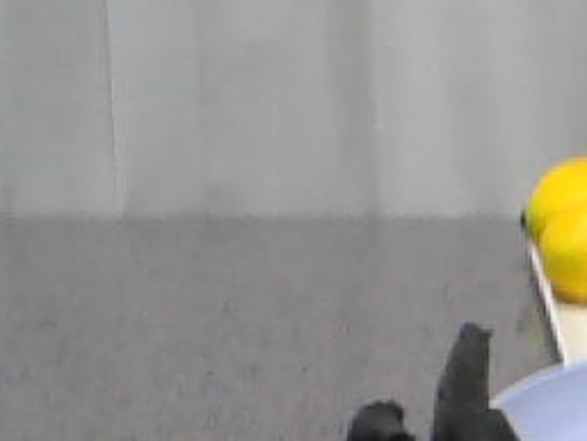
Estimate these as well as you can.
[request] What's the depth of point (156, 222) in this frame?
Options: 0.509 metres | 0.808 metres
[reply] 0.808 metres
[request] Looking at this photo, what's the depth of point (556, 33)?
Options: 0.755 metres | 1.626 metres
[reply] 0.755 metres
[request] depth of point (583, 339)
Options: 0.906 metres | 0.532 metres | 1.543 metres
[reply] 0.532 metres
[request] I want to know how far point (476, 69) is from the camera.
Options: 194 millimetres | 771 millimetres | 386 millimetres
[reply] 771 millimetres
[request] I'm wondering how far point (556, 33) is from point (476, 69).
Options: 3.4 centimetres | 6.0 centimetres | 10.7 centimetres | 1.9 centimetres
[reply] 6.0 centimetres
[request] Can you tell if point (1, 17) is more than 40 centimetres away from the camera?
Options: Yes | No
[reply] Yes
